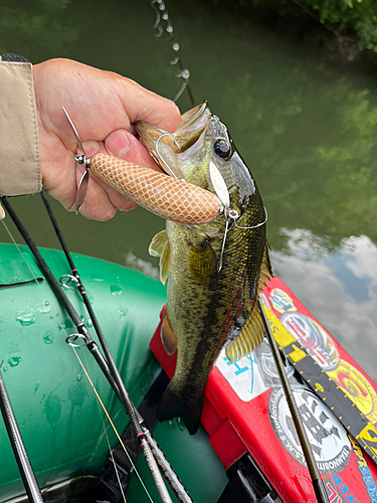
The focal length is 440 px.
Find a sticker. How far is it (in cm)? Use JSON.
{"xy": [315, 429], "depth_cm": 38.5}
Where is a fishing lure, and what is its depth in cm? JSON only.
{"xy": [149, 189], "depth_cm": 26.5}
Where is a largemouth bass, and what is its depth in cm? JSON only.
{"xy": [208, 260], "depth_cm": 33.4}
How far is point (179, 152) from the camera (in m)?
0.317
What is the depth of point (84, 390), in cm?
40.0
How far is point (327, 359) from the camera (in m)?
0.447
